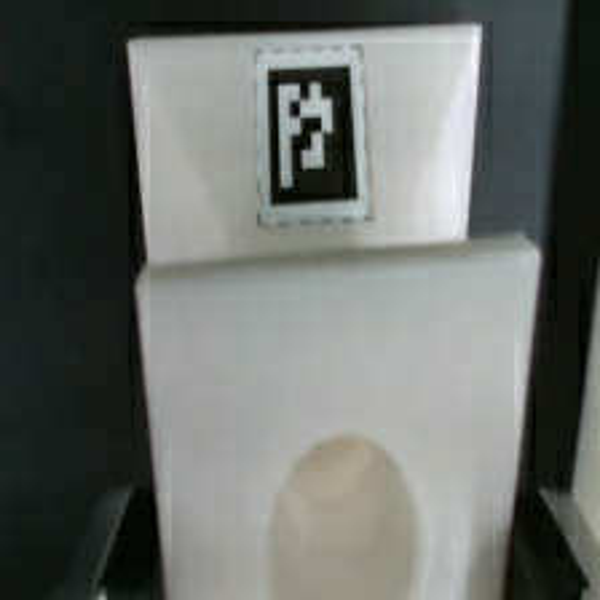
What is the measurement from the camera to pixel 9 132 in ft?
0.36

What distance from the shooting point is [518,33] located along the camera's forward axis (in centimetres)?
11.7

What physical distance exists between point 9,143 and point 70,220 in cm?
1.8

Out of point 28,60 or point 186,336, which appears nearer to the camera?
point 186,336

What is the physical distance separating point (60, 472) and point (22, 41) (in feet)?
0.23

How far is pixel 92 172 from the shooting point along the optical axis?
11.4 cm

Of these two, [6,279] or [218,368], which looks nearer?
[218,368]

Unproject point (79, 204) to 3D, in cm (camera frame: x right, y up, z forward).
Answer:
(-6.1, 1.4, 11.5)

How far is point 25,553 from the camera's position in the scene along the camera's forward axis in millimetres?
136

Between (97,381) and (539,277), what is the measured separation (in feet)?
0.45

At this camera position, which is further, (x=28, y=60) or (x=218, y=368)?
(x=28, y=60)

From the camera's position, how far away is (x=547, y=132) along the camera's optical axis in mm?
124

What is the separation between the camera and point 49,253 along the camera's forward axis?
11.7 cm

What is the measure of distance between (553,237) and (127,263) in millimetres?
127

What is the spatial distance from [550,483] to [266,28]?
12.9 cm

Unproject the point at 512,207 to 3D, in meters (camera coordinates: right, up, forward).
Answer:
(0.063, 0.015, 0.127)

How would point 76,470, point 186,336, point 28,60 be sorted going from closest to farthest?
point 186,336
point 28,60
point 76,470

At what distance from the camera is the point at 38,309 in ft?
0.39

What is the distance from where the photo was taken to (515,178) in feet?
0.41

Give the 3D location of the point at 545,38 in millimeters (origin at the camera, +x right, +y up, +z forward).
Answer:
(67, 40, 118)

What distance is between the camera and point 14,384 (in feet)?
0.41

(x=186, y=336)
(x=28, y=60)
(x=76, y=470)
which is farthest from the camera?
(x=76, y=470)

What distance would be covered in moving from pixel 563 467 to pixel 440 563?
101 millimetres
